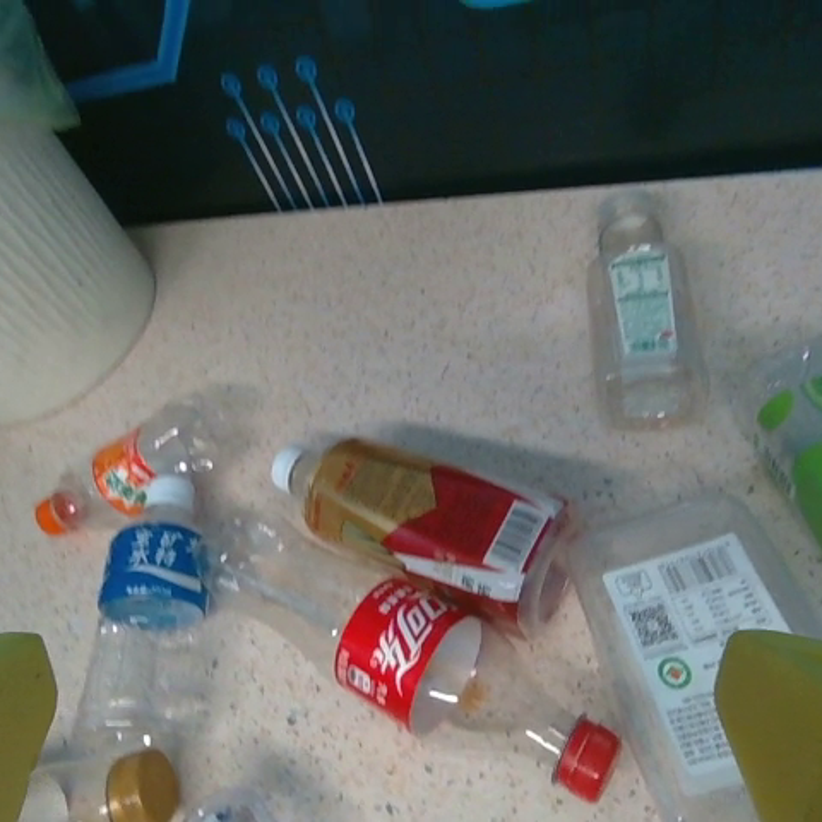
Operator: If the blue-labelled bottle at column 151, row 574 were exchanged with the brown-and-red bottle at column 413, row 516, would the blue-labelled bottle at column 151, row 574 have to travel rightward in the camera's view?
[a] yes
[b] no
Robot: a
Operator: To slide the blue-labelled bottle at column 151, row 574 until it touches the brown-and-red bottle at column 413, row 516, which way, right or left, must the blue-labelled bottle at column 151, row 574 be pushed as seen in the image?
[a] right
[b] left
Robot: a
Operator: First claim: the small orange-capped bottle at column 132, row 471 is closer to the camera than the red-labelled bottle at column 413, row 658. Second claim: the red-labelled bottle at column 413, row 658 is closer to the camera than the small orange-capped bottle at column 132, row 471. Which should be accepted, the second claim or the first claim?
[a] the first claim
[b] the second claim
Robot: b
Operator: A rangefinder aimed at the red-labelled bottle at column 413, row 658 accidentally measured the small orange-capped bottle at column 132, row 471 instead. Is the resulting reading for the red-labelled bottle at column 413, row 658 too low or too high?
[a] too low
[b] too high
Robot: b
